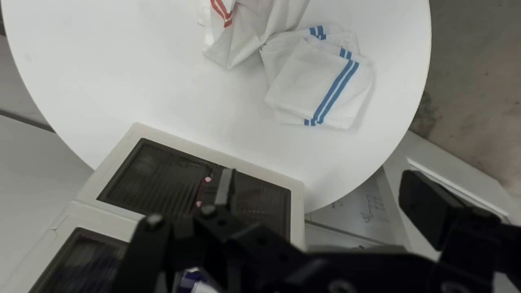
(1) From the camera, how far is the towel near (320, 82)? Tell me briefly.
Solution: Close to 23.4 in.
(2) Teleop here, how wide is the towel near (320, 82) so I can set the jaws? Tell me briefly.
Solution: Best guess: 8.2 in.
